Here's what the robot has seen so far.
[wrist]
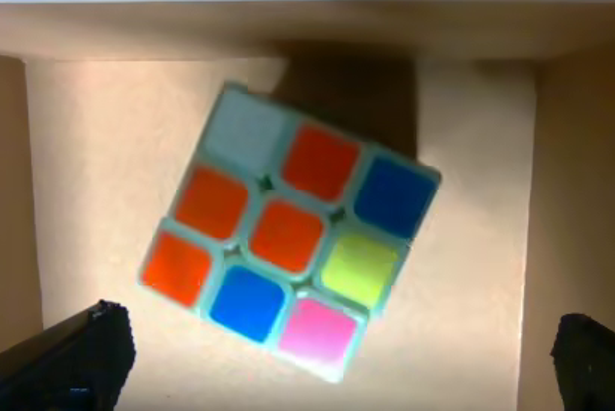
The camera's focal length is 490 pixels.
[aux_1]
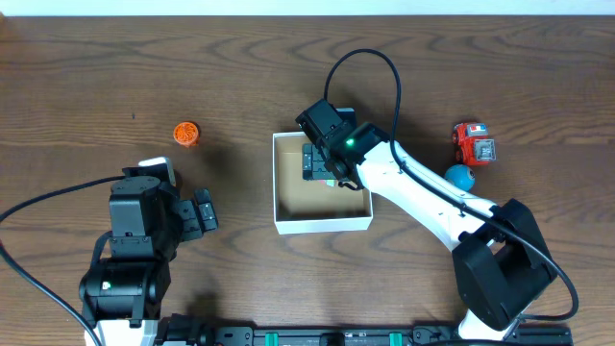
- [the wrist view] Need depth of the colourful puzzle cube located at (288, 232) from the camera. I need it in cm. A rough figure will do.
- 11 cm.
